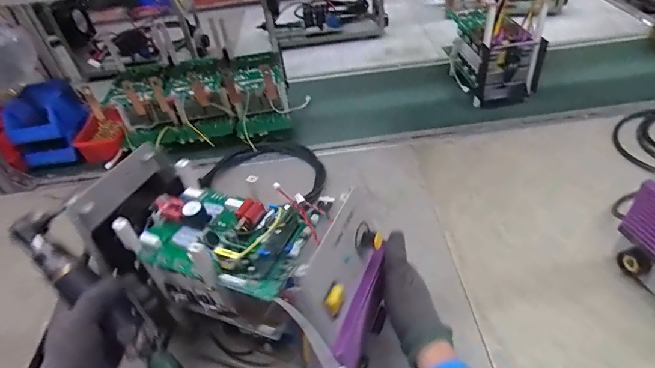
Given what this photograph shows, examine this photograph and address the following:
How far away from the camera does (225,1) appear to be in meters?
1.533

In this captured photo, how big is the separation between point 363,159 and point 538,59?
1.398 ft

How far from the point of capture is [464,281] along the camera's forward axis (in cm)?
59.1

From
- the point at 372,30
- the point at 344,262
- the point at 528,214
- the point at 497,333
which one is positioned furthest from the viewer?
the point at 372,30

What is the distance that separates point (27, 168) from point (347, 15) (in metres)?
0.971

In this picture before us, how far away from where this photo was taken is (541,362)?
493 millimetres

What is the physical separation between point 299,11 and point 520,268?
104.7 centimetres

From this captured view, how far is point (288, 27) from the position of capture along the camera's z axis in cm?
134.6

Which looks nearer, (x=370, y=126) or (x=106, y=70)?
(x=370, y=126)

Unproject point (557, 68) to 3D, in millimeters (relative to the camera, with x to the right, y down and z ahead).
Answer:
(522, -262, 930)

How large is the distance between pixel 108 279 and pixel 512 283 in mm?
523

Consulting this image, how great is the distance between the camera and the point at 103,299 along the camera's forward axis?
1.422ft

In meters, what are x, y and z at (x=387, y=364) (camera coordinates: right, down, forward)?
(0.075, 0.224, 0.504)

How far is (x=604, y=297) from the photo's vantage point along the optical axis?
1.805 feet

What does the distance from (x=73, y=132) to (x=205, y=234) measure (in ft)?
2.121

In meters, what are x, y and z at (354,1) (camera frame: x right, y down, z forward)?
(0.093, -0.610, 1.411)

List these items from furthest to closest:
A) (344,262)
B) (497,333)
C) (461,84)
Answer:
(461,84)
(497,333)
(344,262)

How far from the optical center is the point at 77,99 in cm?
103.1

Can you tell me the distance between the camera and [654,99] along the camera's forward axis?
0.845 m

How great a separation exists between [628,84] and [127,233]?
99.3cm

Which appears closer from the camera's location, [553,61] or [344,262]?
[344,262]

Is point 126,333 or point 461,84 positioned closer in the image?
point 126,333

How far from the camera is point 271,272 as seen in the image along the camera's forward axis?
413 mm
